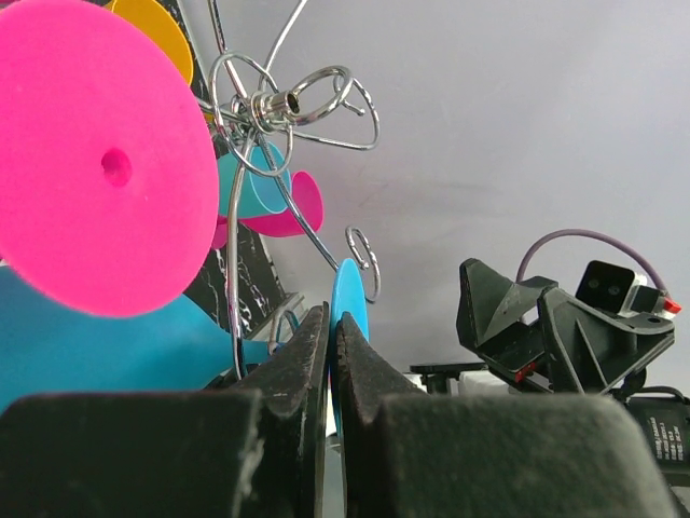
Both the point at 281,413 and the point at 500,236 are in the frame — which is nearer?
the point at 281,413

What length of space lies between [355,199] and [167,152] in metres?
0.57

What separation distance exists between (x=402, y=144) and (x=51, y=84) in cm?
57.4

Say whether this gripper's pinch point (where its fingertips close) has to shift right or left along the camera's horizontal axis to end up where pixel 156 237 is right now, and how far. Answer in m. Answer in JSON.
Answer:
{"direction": "left", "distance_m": 0.048}

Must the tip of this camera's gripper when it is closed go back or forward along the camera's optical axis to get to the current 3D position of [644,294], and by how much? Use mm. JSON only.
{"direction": "forward", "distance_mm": 192}

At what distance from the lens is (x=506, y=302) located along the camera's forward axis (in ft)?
1.09

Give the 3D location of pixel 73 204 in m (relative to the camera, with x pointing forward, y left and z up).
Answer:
(0.094, 0.059, 0.013)

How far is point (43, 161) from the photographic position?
0.09 meters

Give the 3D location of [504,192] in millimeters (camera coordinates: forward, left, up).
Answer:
(595, -236, 98)

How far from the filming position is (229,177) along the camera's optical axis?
462 millimetres

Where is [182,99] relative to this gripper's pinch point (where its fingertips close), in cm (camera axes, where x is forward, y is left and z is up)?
(-2.4, 4.4, 6.7)

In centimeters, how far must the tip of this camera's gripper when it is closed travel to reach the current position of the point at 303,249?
61.4

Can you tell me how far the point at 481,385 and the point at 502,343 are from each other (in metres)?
0.27

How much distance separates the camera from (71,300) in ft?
0.30

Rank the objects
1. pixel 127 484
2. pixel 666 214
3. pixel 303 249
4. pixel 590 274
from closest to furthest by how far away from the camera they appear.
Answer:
pixel 127 484, pixel 590 274, pixel 666 214, pixel 303 249

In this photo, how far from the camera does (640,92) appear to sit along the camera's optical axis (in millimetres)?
490

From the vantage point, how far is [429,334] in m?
0.73

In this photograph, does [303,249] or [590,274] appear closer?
[590,274]

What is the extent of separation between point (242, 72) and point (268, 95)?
1.821 ft

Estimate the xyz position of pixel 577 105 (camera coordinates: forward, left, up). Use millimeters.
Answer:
(519, -298, 195)

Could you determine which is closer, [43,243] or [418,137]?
[43,243]

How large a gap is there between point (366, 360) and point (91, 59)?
0.09 m

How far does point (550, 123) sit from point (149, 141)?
55.4cm

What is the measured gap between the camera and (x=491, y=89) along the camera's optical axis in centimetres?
55.0

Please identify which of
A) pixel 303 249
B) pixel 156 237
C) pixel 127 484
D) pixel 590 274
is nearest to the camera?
pixel 127 484

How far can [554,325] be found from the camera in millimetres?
248

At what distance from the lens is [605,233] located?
56.7 centimetres
